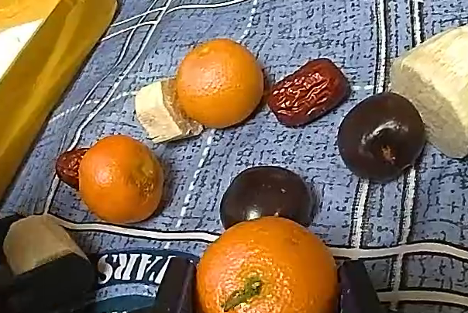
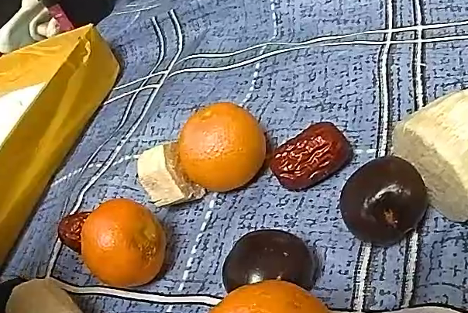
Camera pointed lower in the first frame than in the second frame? yes
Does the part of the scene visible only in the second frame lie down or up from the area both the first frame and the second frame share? up
